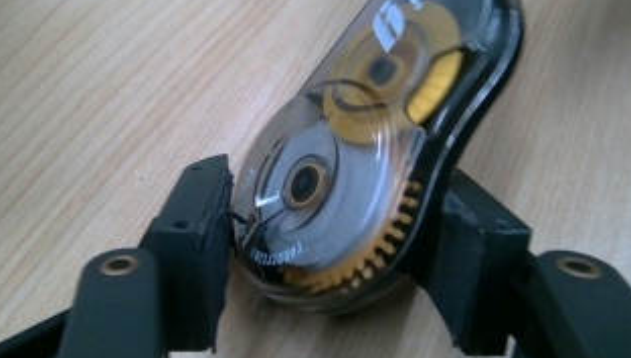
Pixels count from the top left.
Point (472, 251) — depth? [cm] 7.2cm
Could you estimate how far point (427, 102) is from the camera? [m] 0.076m
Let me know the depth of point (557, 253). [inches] 2.7in
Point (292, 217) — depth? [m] 0.084m
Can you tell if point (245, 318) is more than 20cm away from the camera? no
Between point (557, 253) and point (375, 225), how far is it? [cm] 2.7cm
